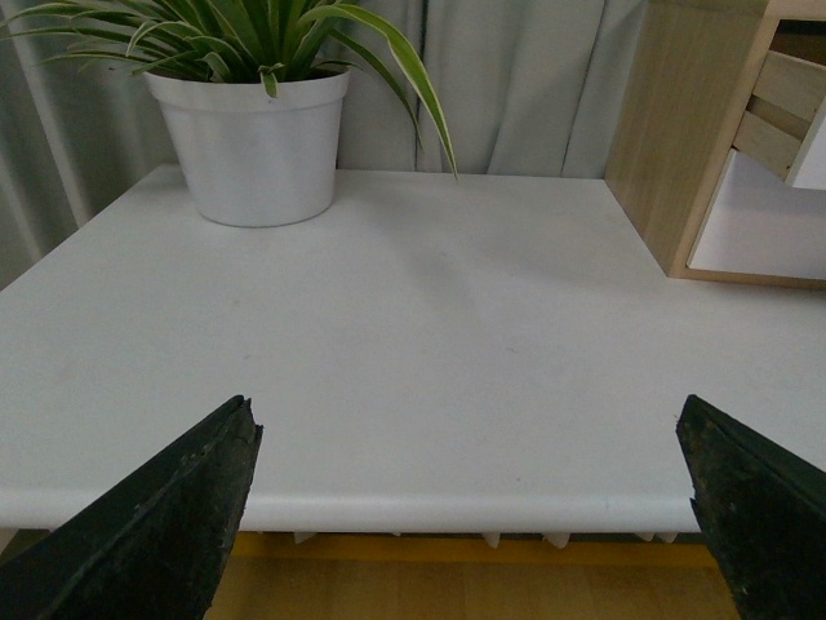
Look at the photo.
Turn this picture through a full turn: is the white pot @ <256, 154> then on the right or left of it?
left
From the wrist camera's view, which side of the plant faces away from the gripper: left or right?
left
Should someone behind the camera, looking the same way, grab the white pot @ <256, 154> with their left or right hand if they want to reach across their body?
right
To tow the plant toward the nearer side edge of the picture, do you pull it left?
yes
